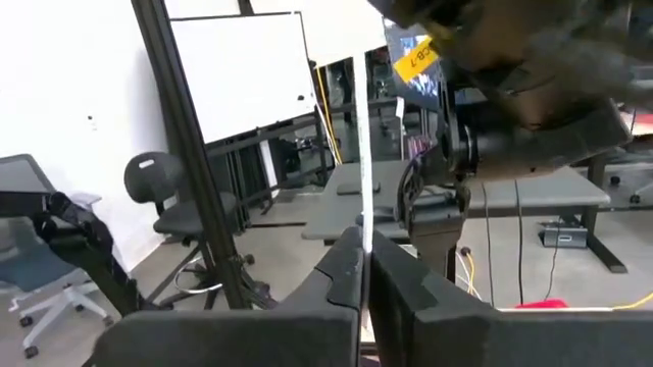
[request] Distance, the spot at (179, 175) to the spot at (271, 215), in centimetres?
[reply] 126
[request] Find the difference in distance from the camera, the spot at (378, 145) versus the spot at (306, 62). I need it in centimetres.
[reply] 47
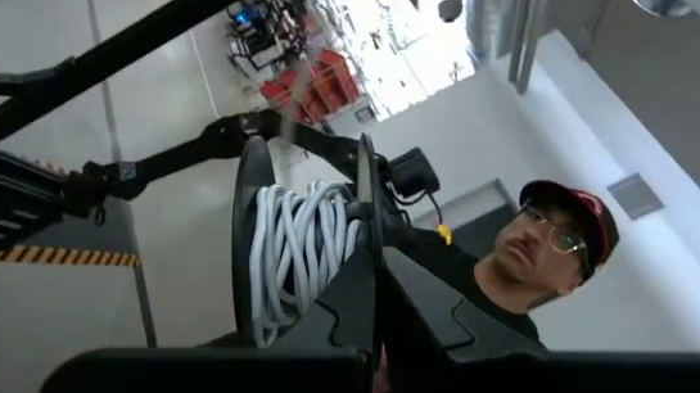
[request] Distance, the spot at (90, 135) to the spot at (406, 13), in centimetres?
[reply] 335
